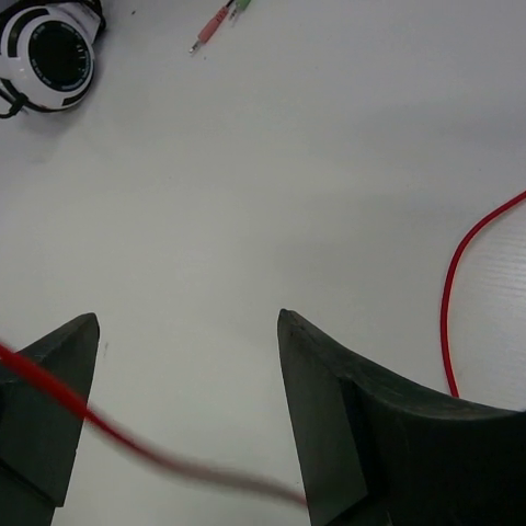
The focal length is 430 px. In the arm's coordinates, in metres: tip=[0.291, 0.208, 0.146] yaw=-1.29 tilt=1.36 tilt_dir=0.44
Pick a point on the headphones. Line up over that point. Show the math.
Headphones: at (33, 52)
Going straight down, the gripper lands at: (324, 374)
Offset right in the picture ≈ -0.211 m
Offset up in the picture ≈ 0.318 m
Picture right, in the arm's axes = (cos(yaw), sin(yaw)) = (cos(-1.29), sin(-1.29)) = (0.277, -0.961)
Picture up, in the arm's axes = (-sin(yaw), cos(yaw)) = (0.961, 0.277)
Move = offset right × picture right + offset up × picture up = -0.211 × (0.277, -0.961) + 0.318 × (0.961, 0.277) = (0.247, 0.291) m
Goal = tip + move = (0.291, 0.208) + (0.247, 0.291) = (0.538, 0.499) m
Distance to move = √(0.247² + 0.291²) = 0.382 m
Lined up before the move (within 0.02 m)? 0.382 ≥ 0.02, so no
